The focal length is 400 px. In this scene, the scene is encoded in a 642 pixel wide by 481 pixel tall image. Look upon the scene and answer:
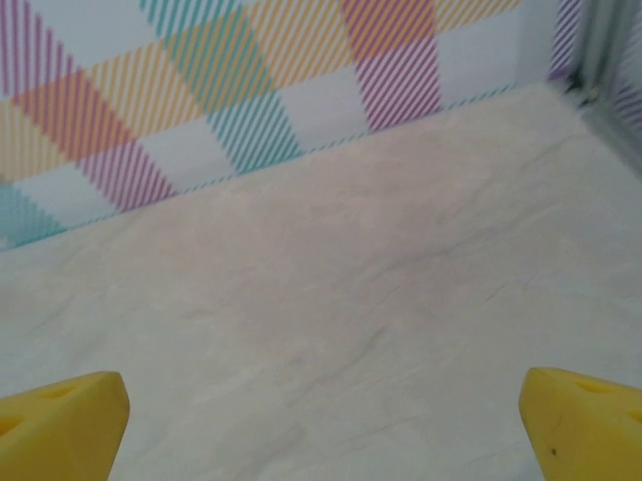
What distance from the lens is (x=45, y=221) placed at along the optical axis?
53.4 cm

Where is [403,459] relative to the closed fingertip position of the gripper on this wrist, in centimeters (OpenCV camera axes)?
(5.5, 10.5, 15.9)

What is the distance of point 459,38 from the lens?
16.25 inches

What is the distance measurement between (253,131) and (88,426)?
42.2 centimetres

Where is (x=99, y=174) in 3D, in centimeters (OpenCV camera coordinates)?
(-27.0, -8.4, 48.9)

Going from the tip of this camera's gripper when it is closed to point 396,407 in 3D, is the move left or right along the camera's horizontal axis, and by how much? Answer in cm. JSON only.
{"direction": "right", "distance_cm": 5.4}

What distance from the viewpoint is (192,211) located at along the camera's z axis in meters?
0.471

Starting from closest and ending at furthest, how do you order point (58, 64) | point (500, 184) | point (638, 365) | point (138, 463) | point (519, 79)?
point (638, 365) < point (138, 463) < point (500, 184) < point (58, 64) < point (519, 79)

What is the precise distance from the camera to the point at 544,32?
41.8 centimetres

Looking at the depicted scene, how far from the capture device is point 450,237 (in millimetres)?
345

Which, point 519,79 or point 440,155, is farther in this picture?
point 519,79

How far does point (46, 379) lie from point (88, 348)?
0.152 feet

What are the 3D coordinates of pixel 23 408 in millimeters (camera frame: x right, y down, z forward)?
(-55, 31, 73)

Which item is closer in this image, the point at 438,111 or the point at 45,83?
the point at 45,83

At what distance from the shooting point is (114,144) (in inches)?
18.11

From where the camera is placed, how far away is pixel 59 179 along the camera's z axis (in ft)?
1.598

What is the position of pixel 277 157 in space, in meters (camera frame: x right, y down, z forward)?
(-0.049, -0.106, 0.497)

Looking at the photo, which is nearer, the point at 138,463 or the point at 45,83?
the point at 138,463

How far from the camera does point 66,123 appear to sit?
43.5cm

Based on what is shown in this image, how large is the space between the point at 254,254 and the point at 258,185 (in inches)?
4.01

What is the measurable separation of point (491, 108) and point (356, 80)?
15.2cm

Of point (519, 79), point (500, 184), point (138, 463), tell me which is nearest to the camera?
point (138, 463)

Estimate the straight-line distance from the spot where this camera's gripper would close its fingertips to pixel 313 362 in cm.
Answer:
22.6

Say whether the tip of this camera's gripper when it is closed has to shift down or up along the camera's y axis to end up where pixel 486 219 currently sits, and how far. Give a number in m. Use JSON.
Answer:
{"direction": "up", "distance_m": 0.054}

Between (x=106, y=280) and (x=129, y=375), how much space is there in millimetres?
135

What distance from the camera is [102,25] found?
36.7cm

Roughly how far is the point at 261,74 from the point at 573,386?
0.412 m
